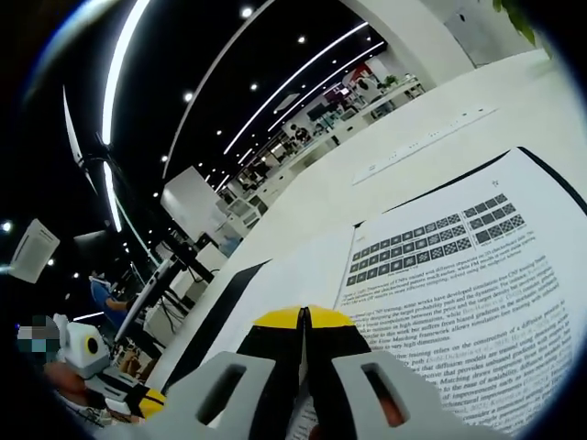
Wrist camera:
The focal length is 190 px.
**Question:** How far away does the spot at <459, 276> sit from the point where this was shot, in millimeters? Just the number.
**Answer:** 74

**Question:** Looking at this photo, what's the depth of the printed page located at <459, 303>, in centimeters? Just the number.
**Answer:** 6

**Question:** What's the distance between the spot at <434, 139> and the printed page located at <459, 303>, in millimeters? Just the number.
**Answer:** 264

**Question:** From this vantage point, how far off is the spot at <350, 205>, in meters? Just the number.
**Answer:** 0.26

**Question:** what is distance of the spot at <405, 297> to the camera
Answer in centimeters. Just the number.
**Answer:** 9

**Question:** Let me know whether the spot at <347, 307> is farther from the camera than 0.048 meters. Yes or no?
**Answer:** yes

